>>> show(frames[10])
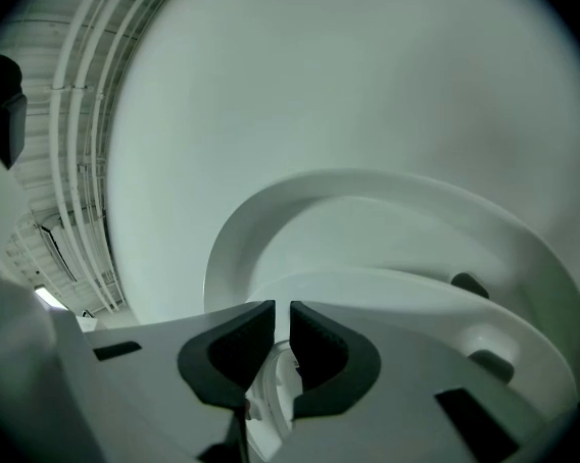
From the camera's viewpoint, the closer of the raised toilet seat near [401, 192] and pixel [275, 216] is the raised toilet seat near [401, 192].
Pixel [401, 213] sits 105 millimetres from the camera.
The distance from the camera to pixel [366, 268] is 124 millimetres.
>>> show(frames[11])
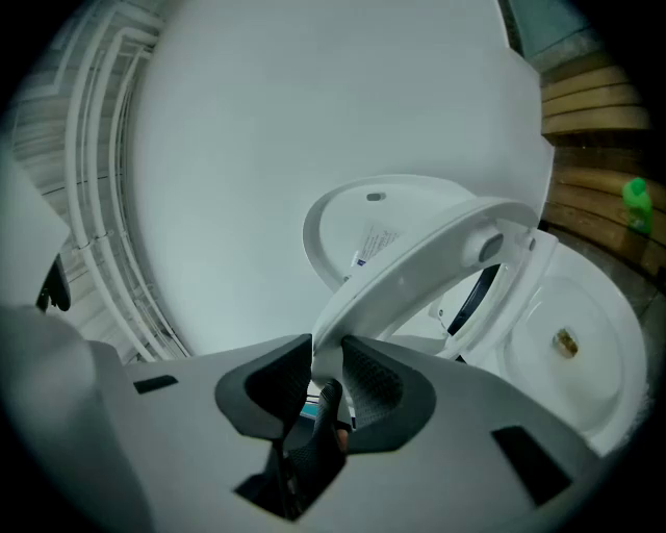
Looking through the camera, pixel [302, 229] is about 485 millimetres away.
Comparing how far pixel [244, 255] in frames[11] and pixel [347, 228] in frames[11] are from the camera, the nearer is pixel [347, 228] in frames[11].
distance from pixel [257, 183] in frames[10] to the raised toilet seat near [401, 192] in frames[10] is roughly 139 millimetres
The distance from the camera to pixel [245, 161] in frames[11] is 470 millimetres.
